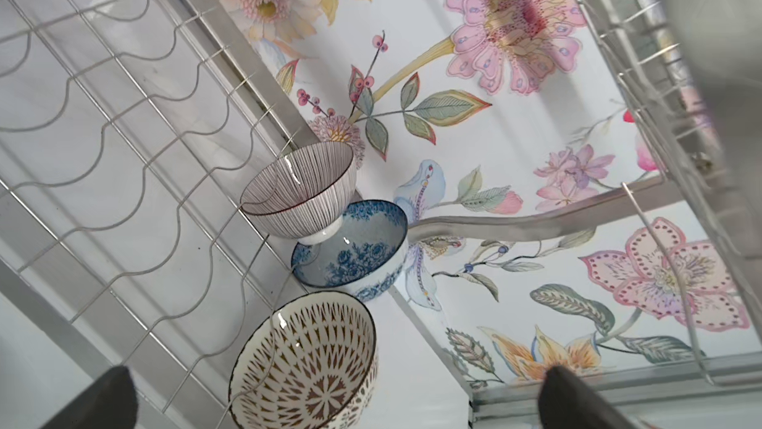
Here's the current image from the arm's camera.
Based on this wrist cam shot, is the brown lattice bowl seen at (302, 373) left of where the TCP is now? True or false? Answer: true
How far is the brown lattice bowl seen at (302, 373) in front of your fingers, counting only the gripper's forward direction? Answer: 16.5 centimetres
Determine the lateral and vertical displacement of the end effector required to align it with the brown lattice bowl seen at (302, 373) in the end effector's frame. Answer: left: 2.3 centimetres and down: 21.5 centimetres
